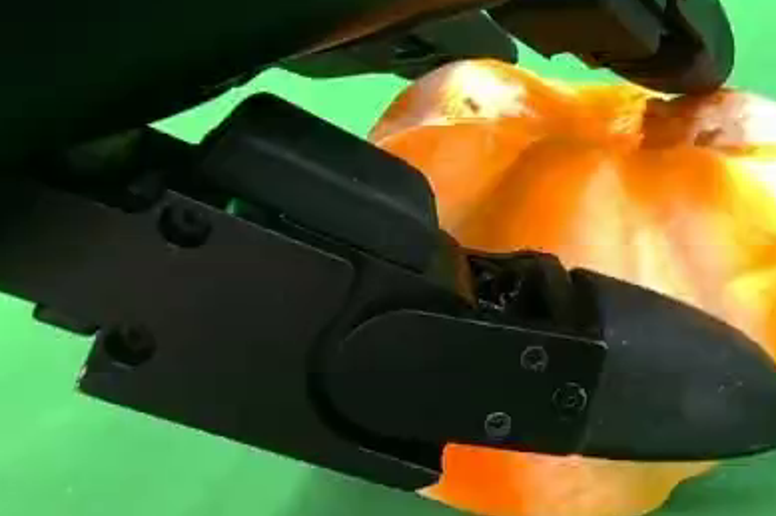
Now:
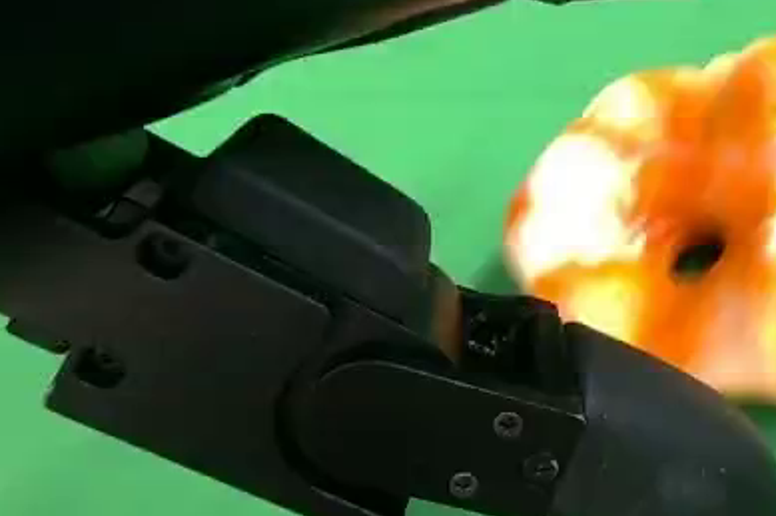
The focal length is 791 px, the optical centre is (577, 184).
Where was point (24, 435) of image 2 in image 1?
[15, 420]
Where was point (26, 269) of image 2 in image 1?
on the gripper
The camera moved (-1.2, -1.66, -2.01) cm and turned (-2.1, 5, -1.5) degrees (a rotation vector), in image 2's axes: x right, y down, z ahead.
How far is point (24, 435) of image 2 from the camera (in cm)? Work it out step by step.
In image 1: (15, 420)
Lens distortion: too large to triangulate
Estimated depth ≈ 18.9 cm
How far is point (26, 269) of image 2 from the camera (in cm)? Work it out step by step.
In image 1: it moves with the camera, so can't triangulate
Estimated depth ≈ 7.3 cm
